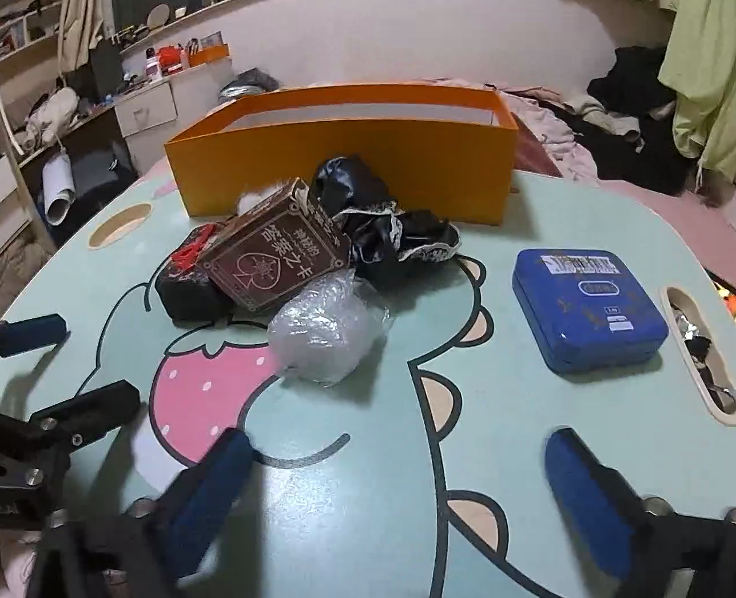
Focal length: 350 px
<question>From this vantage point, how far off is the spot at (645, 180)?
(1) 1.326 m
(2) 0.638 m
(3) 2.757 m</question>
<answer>(2)</answer>
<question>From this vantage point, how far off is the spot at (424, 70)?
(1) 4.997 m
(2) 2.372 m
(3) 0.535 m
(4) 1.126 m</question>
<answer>(4)</answer>
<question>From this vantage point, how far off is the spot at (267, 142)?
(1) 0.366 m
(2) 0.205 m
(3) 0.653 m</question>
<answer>(2)</answer>
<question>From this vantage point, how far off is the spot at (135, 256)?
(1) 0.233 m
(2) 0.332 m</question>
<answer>(1)</answer>
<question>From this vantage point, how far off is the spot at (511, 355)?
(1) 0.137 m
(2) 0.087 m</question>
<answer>(1)</answer>
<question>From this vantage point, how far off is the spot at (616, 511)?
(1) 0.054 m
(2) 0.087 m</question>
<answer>(1)</answer>
